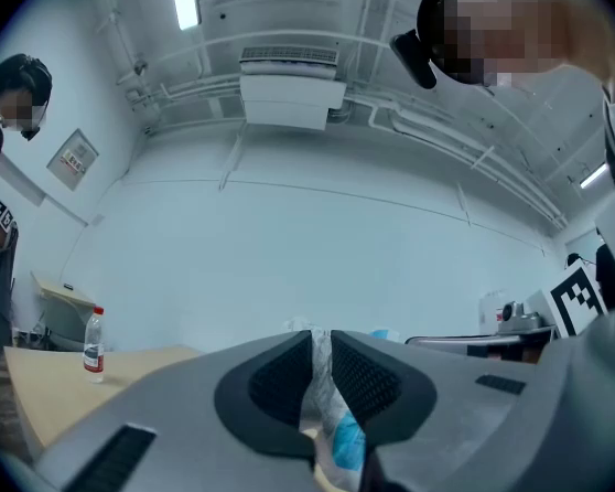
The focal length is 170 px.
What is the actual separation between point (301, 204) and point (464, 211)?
195.1cm

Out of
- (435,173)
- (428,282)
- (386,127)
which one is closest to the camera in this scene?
(428,282)

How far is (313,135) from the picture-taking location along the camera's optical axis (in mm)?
1856

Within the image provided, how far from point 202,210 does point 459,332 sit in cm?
247.2

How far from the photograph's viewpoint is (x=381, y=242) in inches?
51.02

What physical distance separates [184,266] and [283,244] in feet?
2.641

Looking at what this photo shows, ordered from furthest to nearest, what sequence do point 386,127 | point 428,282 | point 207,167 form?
point 207,167, point 386,127, point 428,282

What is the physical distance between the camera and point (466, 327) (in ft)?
3.296

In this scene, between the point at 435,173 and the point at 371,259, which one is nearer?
the point at 371,259

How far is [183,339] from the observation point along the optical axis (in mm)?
943

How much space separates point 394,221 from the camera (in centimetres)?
138.5

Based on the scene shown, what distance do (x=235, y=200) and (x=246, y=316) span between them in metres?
0.968

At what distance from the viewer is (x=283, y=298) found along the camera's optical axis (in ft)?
3.593

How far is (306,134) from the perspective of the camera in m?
1.858

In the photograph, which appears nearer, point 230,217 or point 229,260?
point 229,260

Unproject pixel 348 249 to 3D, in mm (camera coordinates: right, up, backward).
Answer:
(317, -29, -1255)

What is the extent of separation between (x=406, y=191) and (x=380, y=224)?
0.592 metres

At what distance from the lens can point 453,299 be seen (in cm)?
110.7

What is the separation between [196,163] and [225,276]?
1.380 m

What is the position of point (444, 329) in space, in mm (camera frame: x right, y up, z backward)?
(1097, -676, -1008)

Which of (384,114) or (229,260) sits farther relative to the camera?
(384,114)

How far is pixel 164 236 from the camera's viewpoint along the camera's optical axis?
48.90 inches

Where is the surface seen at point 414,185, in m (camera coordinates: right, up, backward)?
(1.193, 0.684, -1.598)
